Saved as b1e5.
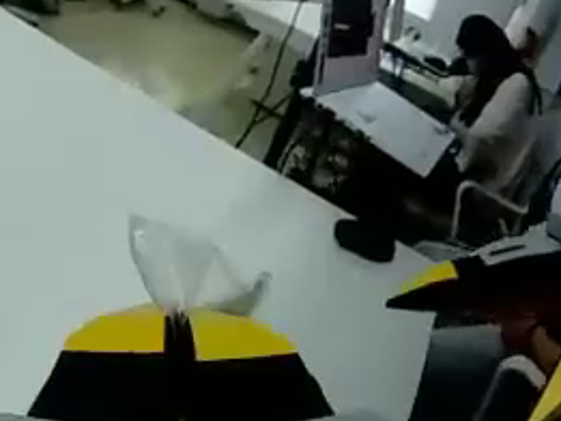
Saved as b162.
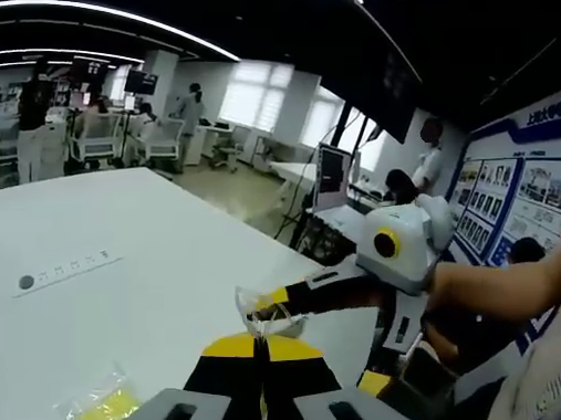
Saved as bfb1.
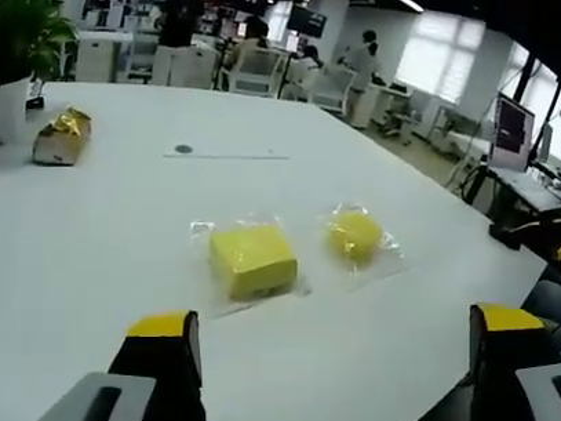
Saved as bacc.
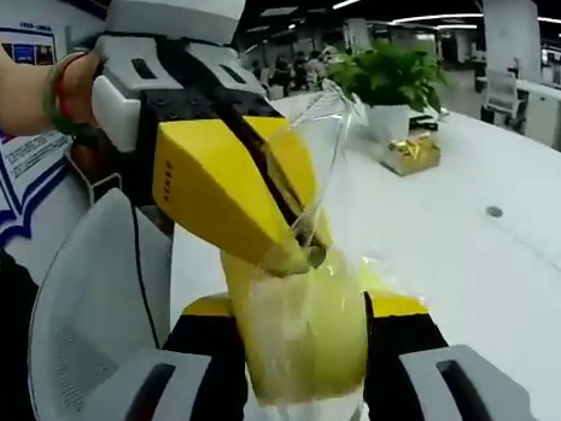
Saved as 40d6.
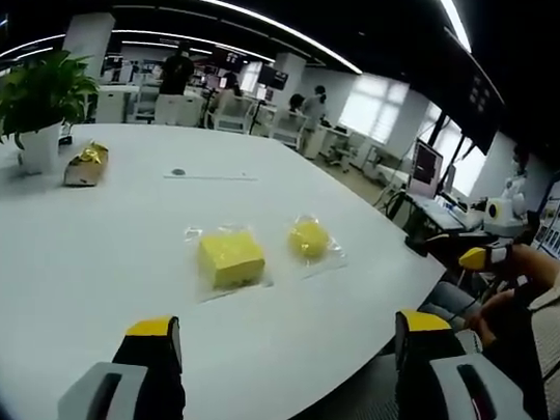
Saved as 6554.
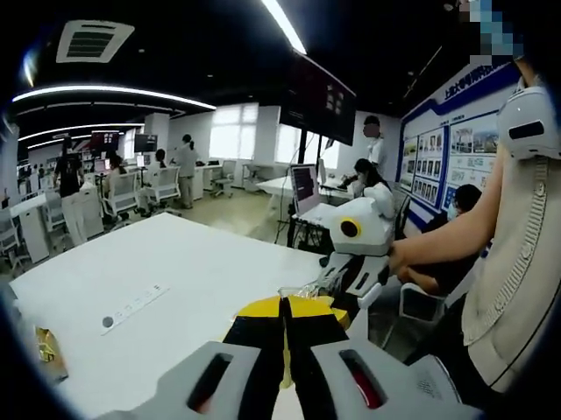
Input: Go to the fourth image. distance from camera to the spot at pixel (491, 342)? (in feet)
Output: 0.6 feet.
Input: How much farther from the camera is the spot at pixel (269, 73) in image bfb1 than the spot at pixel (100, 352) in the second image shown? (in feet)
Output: 8.6 feet.
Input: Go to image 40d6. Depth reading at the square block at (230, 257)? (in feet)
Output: 1.0 feet.
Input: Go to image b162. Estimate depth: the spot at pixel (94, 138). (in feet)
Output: 6.3 feet.
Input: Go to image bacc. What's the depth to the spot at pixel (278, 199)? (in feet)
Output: 0.2 feet.
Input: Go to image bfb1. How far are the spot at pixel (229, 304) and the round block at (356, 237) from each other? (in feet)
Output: 0.7 feet.
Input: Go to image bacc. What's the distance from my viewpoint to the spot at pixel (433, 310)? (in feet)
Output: 0.9 feet.
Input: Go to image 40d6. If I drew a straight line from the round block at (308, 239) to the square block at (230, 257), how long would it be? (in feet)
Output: 0.6 feet.
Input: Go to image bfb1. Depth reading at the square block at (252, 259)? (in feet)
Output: 1.1 feet.
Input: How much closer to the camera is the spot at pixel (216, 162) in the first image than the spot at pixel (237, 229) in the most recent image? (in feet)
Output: 6.8 feet.
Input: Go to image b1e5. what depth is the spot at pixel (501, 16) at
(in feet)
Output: 12.7 feet.
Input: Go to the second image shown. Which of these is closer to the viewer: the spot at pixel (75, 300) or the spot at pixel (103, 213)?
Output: The spot at pixel (75, 300).
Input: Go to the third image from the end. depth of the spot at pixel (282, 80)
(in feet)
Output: 16.8 feet.
